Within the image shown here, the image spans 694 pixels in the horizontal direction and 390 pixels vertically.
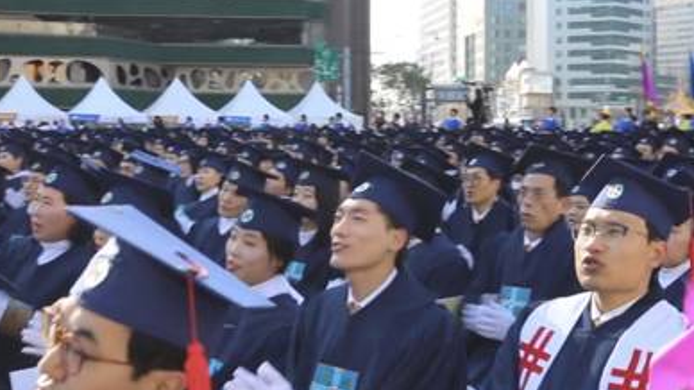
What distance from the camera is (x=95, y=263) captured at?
2.67 meters

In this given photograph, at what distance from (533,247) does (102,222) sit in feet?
12.7

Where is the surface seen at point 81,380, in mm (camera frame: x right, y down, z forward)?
(-594, 413, 2483)

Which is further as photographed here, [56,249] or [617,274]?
[56,249]

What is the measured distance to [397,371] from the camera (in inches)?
164

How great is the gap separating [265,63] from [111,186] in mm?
52637

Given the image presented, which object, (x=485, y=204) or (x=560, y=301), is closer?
(x=560, y=301)

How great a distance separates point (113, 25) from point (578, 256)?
58.6 meters

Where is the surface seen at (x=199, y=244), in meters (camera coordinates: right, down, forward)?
(-1.07, 0.36, 7.99)

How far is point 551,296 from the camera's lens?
235 inches

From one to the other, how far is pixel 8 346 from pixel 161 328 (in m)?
3.20

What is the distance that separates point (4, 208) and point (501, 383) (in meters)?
7.48

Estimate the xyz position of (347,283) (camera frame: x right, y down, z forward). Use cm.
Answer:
(0, 37, 458)

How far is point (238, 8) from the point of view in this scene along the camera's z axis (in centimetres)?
5890

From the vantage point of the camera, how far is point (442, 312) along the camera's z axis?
171 inches

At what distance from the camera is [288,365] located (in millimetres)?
4555

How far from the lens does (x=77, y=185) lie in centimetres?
681

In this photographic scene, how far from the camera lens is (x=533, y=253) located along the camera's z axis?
20.1ft

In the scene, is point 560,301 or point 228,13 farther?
point 228,13

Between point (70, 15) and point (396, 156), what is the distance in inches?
1882

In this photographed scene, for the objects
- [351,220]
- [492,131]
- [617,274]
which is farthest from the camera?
[492,131]

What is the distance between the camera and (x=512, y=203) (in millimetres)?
9403

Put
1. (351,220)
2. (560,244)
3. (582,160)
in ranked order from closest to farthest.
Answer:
(351,220)
(560,244)
(582,160)
